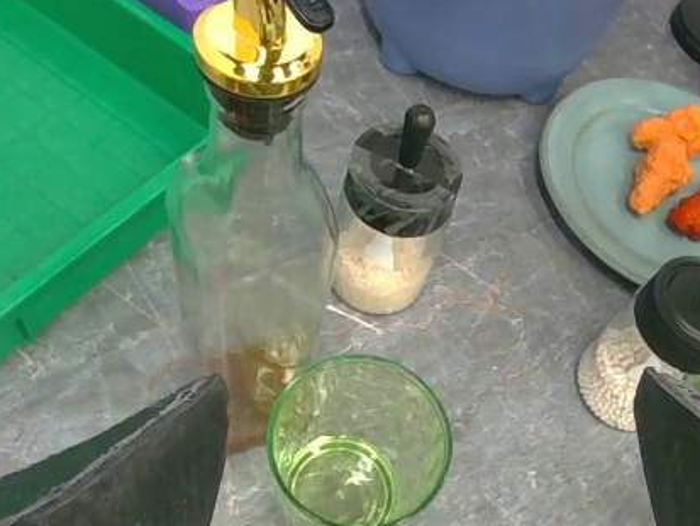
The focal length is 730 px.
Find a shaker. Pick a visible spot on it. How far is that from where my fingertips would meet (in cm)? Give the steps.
Where the fingertips would meet: pixel (431, 392), depth ~ 14.9 cm
Shaker: pixel (402, 175), depth ~ 38.4 cm
Forward = object depth - fingertip depth = 38.4 - 14.9 = 23.5 cm
Right of the fingertips ~ -1.9 cm
Down from the fingertips ~ -8.3 cm
Straight-line distance = sqrt(forward**2 + right**2 + down**2) = sqrt(23.5**2 + (-1.9)**2 + (-8.3)**2) = 25.0 cm
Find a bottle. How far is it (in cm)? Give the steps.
Position in the image: (253, 223)
Edges: (176, 173), (312, 171)
Size in the image = sqrt((312 - 176)**2 + (173 - 171)**2) = 136 px
Physical size ~ 4.9 cm
Distance from the camera = focal length * physical size / size in the image = 730 * 4.9 / 136 = 26.3 cm
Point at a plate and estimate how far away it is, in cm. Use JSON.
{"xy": [587, 151], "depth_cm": 57.1}
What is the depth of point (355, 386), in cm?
36.3
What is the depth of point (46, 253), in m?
0.43
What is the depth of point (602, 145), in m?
0.58
